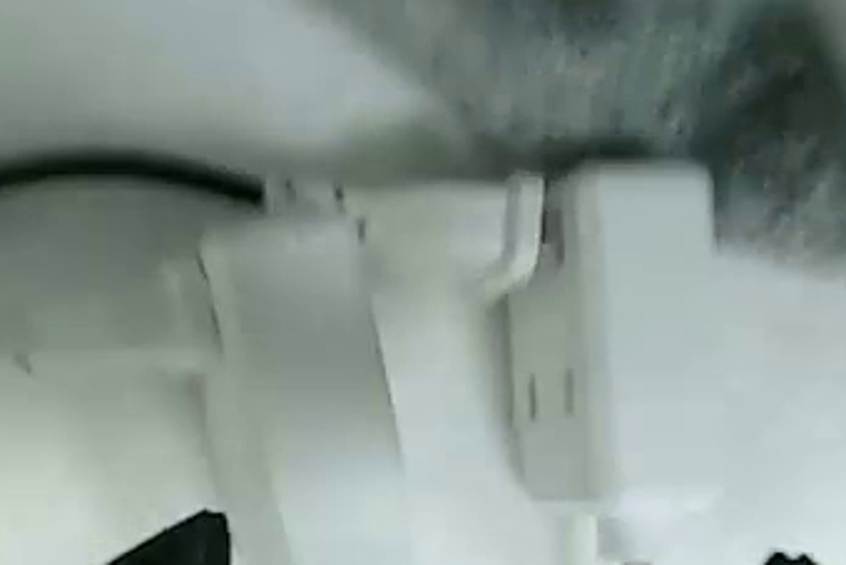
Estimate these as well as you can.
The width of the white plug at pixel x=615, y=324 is 0.032 m.
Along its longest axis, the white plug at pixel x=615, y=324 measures 0.063 m.
